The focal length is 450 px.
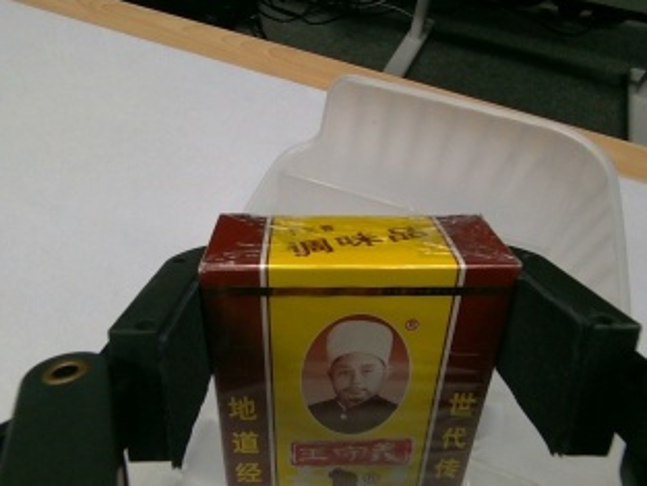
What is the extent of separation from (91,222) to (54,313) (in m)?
0.059

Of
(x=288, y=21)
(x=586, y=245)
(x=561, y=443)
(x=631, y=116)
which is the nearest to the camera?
(x=561, y=443)

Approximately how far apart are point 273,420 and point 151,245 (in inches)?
7.44

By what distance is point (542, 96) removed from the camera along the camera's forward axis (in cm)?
150.0

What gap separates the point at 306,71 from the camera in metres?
0.397

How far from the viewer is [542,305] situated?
0.076m

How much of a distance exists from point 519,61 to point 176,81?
62.66 inches

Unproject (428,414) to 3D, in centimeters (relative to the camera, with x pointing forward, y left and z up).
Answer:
(9.4, -2.2, -3.6)

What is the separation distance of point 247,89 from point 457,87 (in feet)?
4.296

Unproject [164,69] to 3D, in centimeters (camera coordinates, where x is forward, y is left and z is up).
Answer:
(35.2, 12.6, 13.8)

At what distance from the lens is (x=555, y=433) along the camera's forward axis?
0.243ft

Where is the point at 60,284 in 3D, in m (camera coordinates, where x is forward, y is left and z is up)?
(0.237, 0.141, -0.022)

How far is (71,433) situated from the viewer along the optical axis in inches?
2.04

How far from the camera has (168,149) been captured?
301 mm

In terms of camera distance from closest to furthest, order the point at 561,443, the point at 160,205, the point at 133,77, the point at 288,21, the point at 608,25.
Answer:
the point at 561,443 < the point at 160,205 < the point at 133,77 < the point at 288,21 < the point at 608,25

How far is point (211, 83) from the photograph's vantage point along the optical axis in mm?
345

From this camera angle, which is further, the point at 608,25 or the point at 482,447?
the point at 608,25

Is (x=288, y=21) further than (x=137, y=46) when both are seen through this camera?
Yes

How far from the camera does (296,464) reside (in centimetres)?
9.9

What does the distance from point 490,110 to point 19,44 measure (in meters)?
0.370

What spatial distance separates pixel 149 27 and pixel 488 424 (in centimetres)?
42.8

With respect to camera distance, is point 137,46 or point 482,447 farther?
point 137,46

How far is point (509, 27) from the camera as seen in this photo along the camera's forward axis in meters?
1.742
